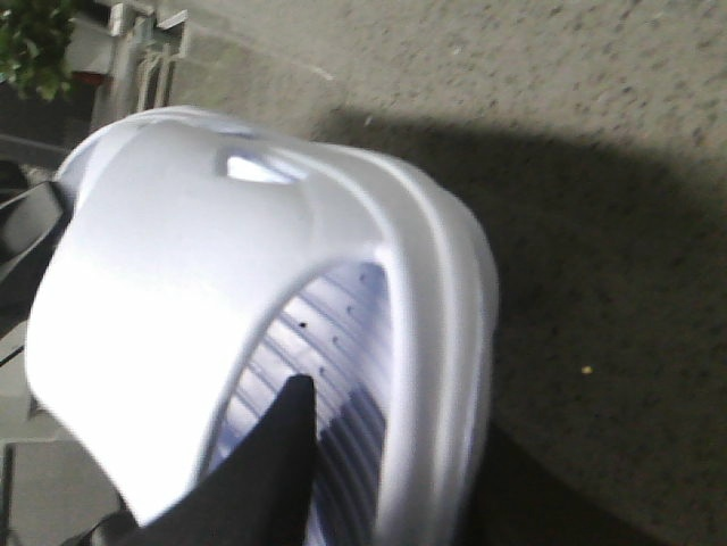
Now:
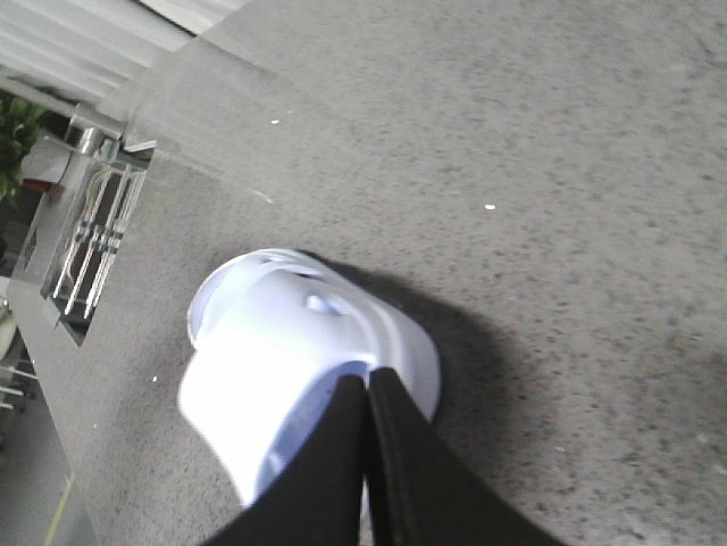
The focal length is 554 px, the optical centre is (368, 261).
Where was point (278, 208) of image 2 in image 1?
[329, 80]
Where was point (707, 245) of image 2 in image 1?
out of view
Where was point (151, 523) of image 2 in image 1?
hidden
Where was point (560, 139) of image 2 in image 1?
out of view
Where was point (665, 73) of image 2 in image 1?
out of view
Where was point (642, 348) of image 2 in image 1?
out of view
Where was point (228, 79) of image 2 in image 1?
out of view
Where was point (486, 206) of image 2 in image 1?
out of view
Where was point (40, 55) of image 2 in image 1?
out of view
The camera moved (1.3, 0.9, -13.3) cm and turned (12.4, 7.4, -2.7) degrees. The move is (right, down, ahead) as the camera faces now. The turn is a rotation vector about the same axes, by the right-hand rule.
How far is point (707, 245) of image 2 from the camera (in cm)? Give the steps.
Same point in image 1: out of view, so can't triangulate
Depth ≈ 20.2 cm
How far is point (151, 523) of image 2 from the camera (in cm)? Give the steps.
Same point in image 1: hidden, so can't triangulate
Depth ≈ 46.9 cm
